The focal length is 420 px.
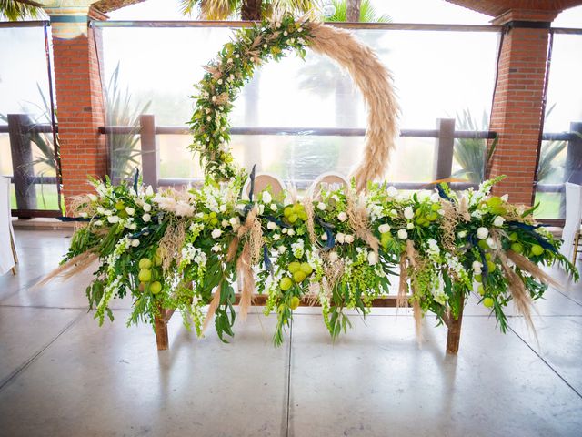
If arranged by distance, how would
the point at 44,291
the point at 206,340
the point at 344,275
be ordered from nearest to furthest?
the point at 344,275 < the point at 206,340 < the point at 44,291

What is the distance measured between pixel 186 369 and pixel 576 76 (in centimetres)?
579

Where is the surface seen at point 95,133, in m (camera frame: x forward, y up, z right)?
(5.38, 1.08, -2.49)

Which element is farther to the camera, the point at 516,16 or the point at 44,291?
the point at 516,16

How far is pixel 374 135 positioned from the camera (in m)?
3.88

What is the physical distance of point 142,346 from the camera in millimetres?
2543

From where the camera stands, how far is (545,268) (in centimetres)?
412

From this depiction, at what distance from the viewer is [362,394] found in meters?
2.09

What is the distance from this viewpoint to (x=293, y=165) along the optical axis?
19.0 ft

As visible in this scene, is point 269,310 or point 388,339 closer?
point 269,310

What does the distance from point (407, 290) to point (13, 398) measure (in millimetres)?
1936

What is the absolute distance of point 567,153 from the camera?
5.54m

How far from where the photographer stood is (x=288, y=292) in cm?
176

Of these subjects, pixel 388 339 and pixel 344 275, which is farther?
pixel 388 339

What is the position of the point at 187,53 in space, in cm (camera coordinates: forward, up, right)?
(554, 216, -135)

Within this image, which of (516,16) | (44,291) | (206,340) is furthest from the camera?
(516,16)

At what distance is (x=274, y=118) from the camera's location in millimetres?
5699

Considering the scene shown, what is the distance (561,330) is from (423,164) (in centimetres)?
324

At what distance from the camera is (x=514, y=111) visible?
17.3ft

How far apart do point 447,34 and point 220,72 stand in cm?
309

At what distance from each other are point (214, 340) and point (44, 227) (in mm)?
4148

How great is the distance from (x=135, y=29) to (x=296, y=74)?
213 cm

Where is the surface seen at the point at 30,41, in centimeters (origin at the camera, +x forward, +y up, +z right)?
(536, 224, -329)
